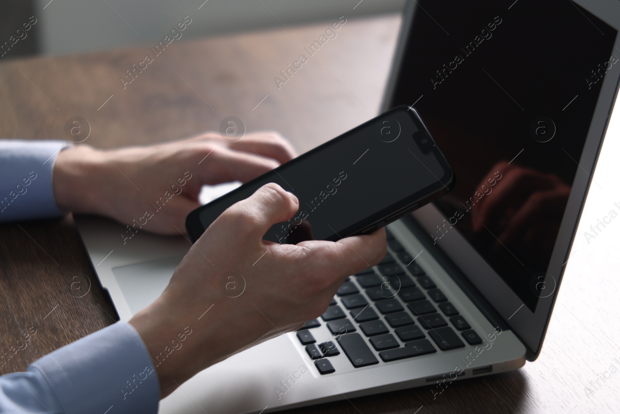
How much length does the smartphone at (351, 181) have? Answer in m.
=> about 0.152 meters
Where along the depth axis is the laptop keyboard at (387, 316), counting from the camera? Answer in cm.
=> about 48.9 centimeters
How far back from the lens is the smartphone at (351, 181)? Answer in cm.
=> about 49.5 centimeters
